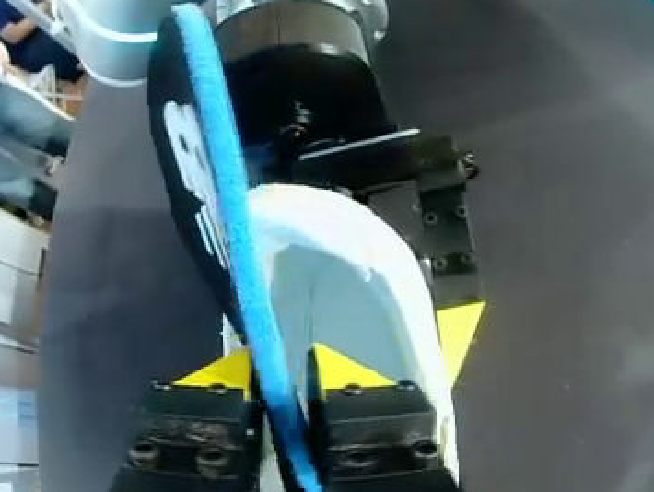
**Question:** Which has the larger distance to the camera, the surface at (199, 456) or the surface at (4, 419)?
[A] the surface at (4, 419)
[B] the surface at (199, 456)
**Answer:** A

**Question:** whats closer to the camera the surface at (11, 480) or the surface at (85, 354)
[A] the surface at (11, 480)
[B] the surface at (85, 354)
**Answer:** B

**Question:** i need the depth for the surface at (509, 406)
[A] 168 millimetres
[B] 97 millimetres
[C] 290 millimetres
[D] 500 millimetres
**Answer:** A

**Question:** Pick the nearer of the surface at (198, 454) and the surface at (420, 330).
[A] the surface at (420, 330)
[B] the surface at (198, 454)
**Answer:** B

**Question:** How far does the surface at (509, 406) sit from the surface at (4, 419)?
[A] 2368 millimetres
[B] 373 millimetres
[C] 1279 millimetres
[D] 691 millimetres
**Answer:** D

